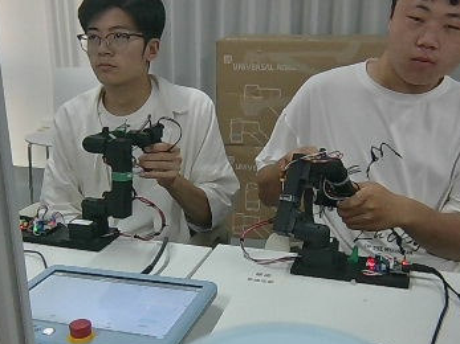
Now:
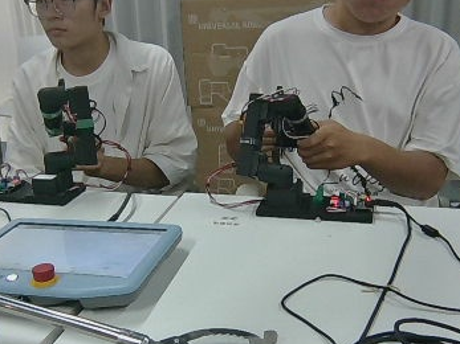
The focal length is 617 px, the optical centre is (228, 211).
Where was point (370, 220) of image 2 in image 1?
[406, 285]
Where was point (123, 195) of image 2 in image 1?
[158, 244]
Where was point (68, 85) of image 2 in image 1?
[111, 132]
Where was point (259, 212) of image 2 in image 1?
[293, 270]
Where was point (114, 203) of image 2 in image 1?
[149, 252]
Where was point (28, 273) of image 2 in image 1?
[64, 327]
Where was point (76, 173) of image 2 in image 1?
[111, 219]
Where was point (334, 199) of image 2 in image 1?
[370, 261]
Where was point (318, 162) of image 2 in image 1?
[357, 223]
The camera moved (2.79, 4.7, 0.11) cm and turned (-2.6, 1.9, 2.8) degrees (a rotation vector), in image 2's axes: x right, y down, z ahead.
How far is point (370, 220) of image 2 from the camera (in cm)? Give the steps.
Match in image 1: (406, 285)
Lens distortion: small
Without the rotation = (406, 285) rotated by (2.6, -1.9, -2.8) degrees = (386, 248)
Disparity in y = 248 − 220 = 28 px
Pixels from centre = 248 − 211 = 37 px
Depth = (focal length × move down − pixels from centre × move ahead) ÷ disparity = (617 × 4.7 − 37 × 0.11) ÷ 28 = (2899.9 − 4.07) ÷ 28 = 2895.83 ÷ 28 = 103.4 cm
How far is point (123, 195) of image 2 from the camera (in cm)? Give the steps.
Match in image 1: (158, 244)
Lens distortion: small
Without the rotation = (158, 244) rotated by (2.6, -1.9, -2.8) degrees = (138, 220)
Disparity in y = 220 − 195 = 25 px
Pixels from centre = 220 − 211 = 9 px
Depth = (focal length × move down − pixels from centre × move ahead) ÷ disparity = (617 × 4.7 − 9 × 0.11) ÷ 25 = (2899.9 − 0.99) ÷ 25 = 2898.91 ÷ 25 = 116.0 cm
